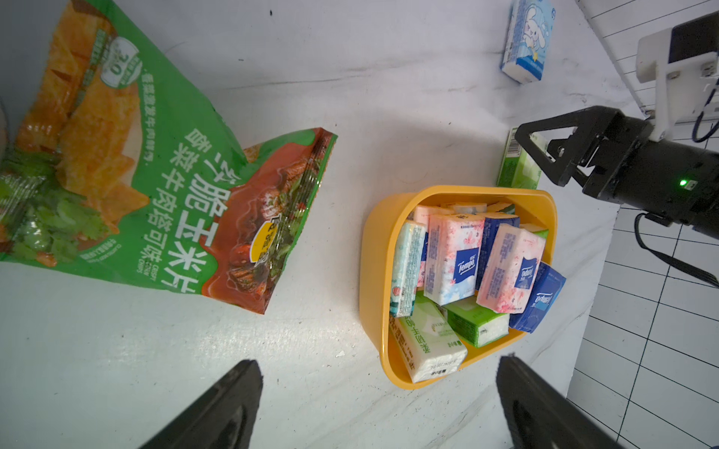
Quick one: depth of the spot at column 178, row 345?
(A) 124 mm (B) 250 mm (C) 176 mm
C
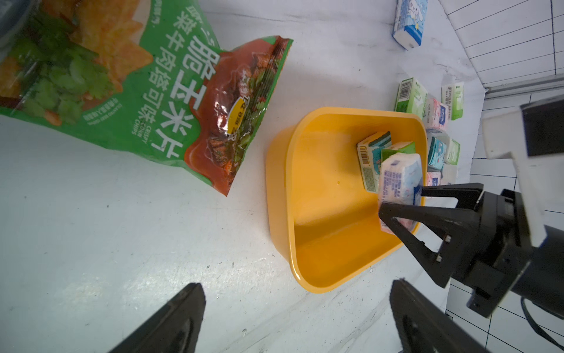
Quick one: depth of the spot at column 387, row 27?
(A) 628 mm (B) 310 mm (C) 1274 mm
B
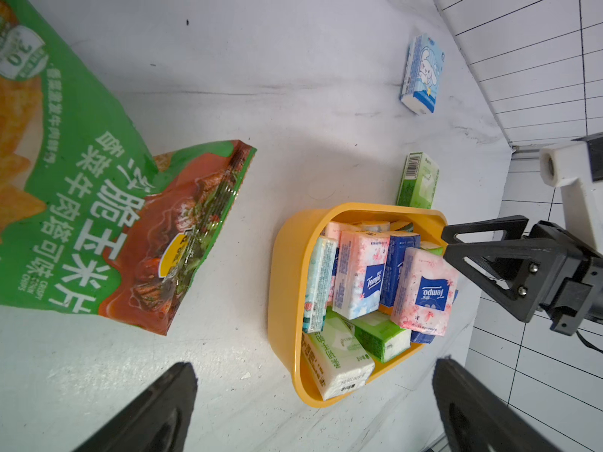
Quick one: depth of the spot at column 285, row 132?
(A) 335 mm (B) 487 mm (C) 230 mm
C
